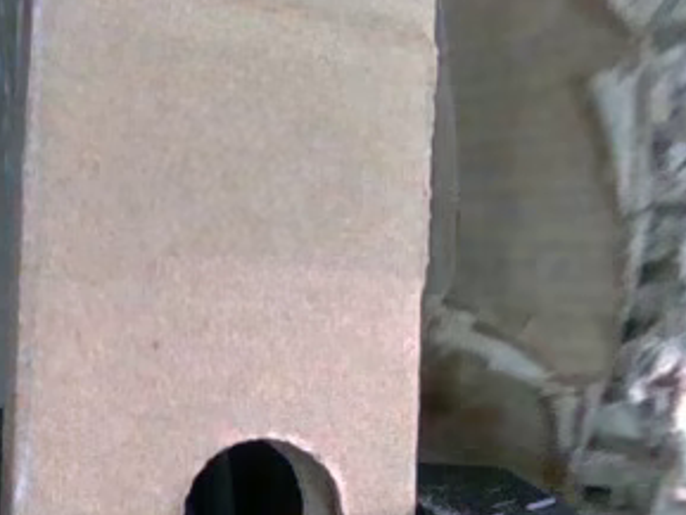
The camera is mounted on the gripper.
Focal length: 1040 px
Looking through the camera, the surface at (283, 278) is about 12.5 cm away.
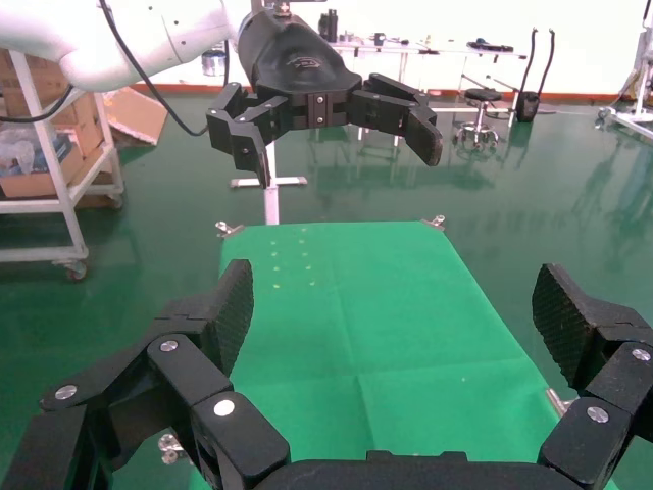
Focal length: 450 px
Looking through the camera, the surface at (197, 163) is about 314.4 cm away.
